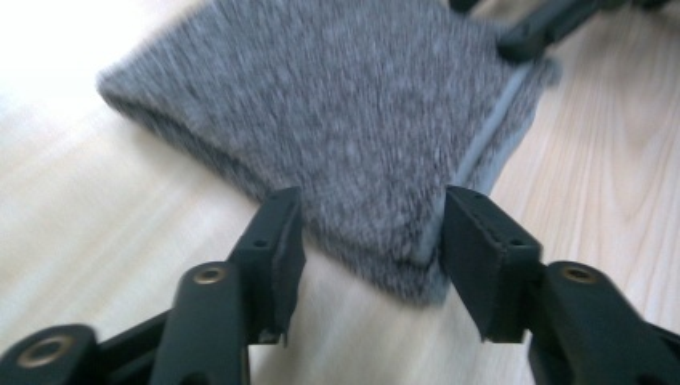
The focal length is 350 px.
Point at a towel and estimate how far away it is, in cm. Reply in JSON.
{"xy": [353, 100], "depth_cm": 11.9}
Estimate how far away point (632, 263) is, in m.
0.130
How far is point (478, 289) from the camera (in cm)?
7.5
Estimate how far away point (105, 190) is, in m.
0.122
